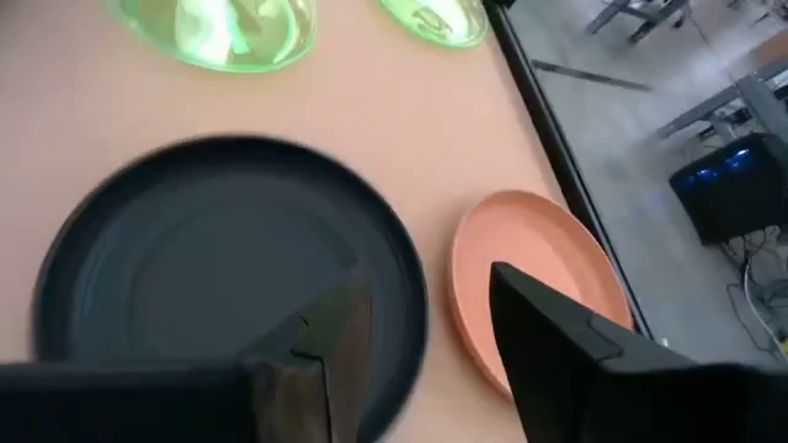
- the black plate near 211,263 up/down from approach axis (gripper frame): down by 4.5 cm
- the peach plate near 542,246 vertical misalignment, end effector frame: down by 8.9 cm
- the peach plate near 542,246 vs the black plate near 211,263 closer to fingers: black plate
